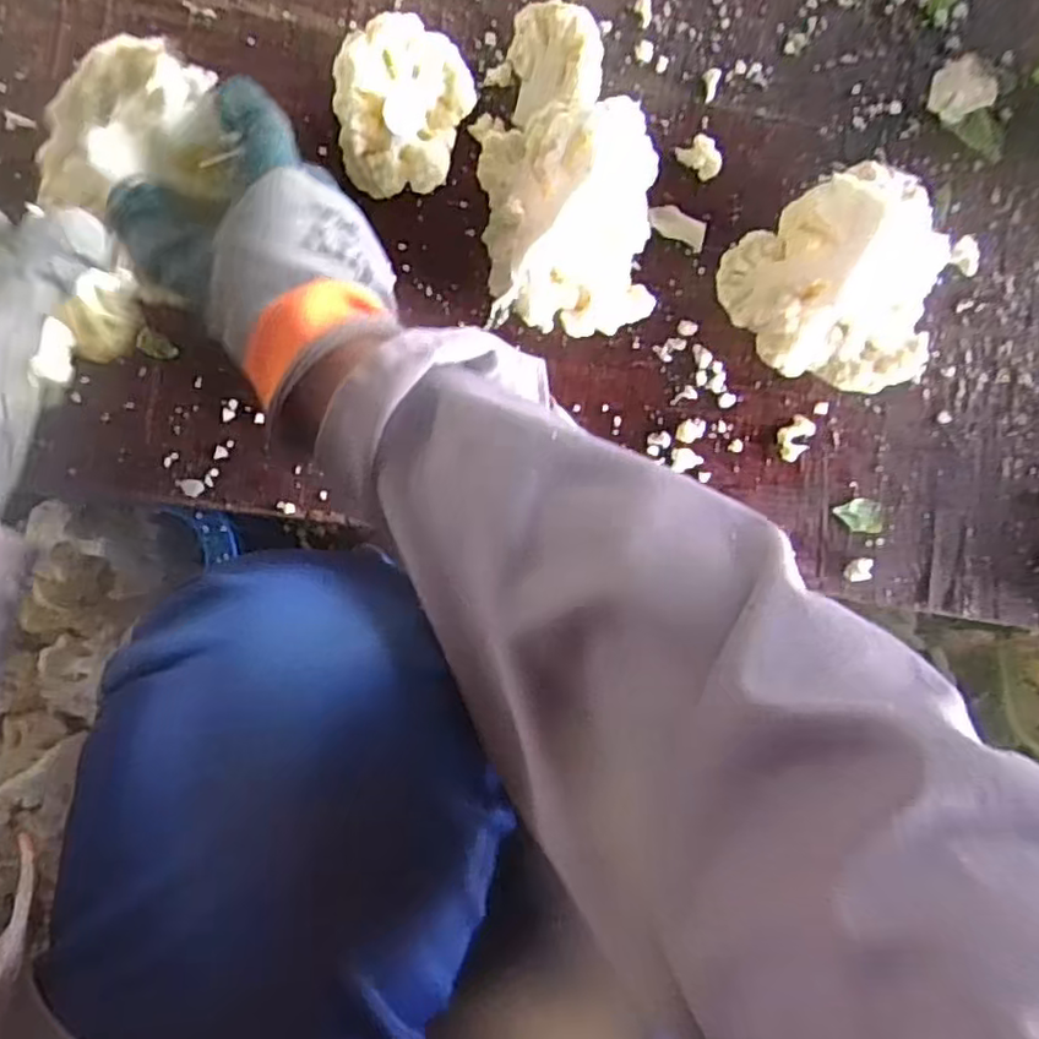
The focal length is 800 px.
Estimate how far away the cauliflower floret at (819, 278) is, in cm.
40.9
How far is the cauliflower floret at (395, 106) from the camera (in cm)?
39.6
